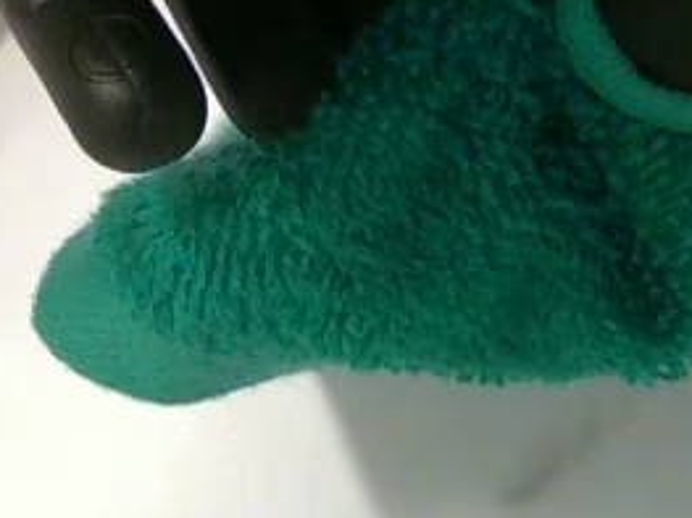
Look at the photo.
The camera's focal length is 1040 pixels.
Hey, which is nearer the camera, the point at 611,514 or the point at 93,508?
point at 611,514
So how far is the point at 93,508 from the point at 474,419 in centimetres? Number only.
17.4
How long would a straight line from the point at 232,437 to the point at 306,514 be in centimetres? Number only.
4.9
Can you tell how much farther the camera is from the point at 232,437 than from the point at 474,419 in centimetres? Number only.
7.4
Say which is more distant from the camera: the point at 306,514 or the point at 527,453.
point at 306,514
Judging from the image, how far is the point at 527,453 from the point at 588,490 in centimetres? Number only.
1.9
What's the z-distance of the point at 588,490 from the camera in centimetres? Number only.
23.1
